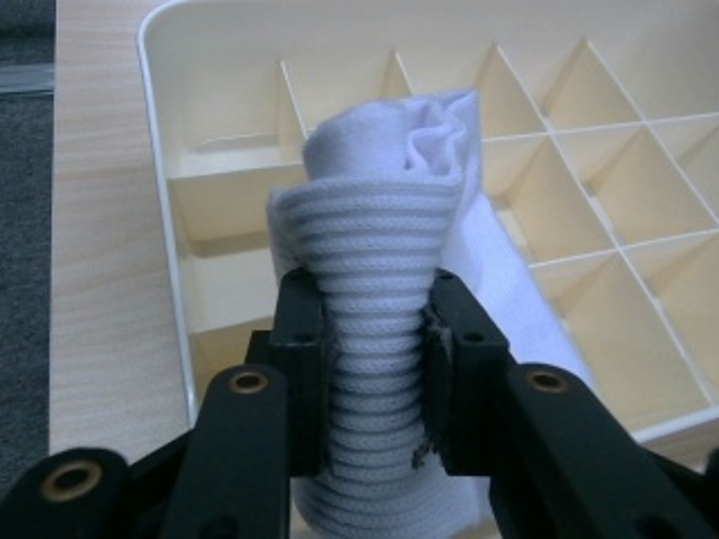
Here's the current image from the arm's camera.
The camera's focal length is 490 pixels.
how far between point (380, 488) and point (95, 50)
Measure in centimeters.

29.6 cm

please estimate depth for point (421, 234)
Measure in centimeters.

8.8 cm

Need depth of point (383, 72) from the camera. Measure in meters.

0.252 m

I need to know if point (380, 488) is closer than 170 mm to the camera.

yes

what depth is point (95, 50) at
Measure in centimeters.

27.3 cm

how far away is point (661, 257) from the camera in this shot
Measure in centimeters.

23.3 cm

